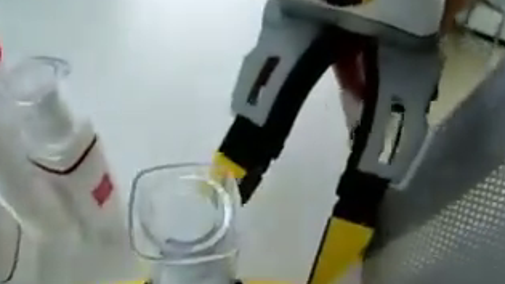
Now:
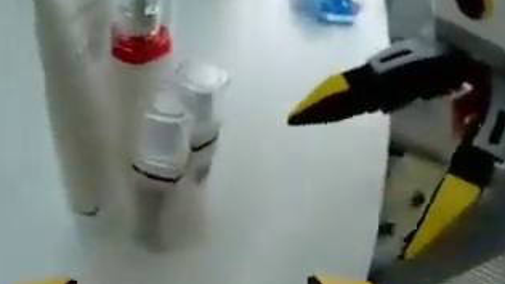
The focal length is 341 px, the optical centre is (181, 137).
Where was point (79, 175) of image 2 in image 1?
out of view
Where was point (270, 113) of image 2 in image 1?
[185, 68]
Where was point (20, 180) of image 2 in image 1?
out of view
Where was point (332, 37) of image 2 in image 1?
out of view
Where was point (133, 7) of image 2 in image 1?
out of view
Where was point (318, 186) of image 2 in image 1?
hidden
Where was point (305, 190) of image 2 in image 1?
hidden
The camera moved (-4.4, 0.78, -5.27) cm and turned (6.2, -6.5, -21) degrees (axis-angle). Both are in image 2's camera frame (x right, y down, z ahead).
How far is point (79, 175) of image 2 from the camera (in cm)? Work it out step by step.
In image 1: out of view, so can't triangulate
Estimated depth: about 18.7 cm
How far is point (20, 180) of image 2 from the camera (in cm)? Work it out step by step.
In image 1: out of view, so can't triangulate
Estimated depth: about 26.2 cm
